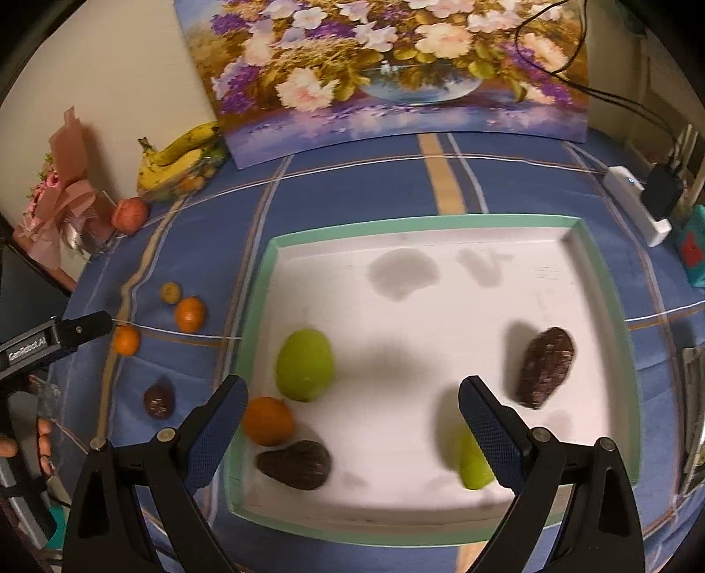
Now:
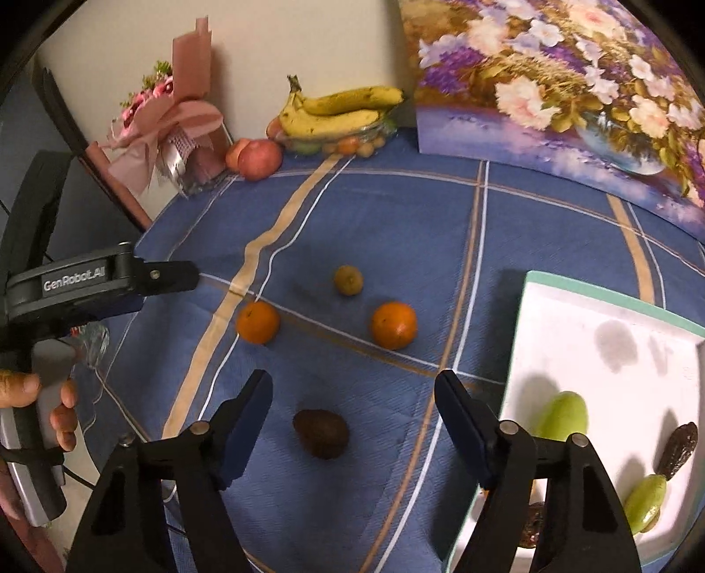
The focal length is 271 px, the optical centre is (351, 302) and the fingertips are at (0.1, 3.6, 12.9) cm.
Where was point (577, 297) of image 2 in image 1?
[337, 243]
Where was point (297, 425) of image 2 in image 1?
[145, 403]
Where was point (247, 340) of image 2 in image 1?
[122, 355]
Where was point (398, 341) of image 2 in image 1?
[191, 326]
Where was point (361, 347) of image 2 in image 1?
[179, 338]
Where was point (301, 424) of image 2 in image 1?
[146, 403]
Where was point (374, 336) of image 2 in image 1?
[179, 326]
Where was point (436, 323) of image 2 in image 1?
[226, 303]
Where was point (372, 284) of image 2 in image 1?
[187, 290]
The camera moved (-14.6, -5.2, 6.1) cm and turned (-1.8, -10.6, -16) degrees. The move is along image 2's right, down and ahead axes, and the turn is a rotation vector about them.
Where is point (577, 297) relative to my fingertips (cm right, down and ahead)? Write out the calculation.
Same point in image 1: (337, 243)
Lens distortion: too large to triangulate
Depth by eye ≈ 17.1 cm
Right of the camera ≈ 19.3 cm
Down from the camera ≈ -0.4 cm
Offset = (right, down, depth) - fingertips = (19.3, -0.4, 17.1) - (0.1, 3.6, 12.9) = (19.2, -4.0, 4.2) cm
Between the fingers? no
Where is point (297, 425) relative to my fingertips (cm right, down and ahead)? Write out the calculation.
Same point in image 1: (145, 403)
Lens distortion: too large to triangulate
Depth by eye ≈ 17.5 cm
Right of the camera ≈ -3.8 cm
Down from the camera ≈ 8.6 cm
Offset = (right, down, depth) - fingertips = (-3.8, 8.6, 17.5) - (0.1, 3.6, 12.9) = (-3.9, 5.0, 4.6) cm
Between the fingers? no
